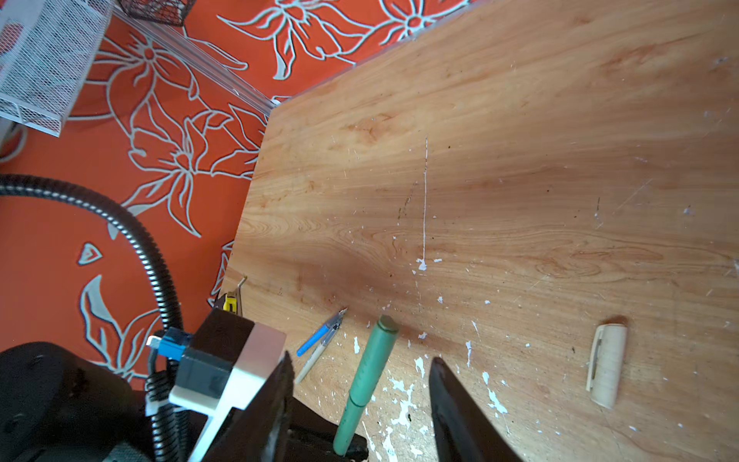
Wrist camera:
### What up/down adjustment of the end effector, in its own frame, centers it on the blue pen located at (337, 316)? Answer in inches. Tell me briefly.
It's 7.9 inches down in the gripper's frame.

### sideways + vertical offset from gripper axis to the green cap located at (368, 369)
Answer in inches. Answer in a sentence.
The gripper should go 0.2 inches to the right and 1.4 inches down.

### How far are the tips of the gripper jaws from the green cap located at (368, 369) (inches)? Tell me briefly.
It measures 1.7 inches.

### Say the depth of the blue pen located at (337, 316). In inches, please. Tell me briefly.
It's 15.1 inches away.

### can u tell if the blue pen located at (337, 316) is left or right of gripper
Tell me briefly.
Pretty sure it's left.

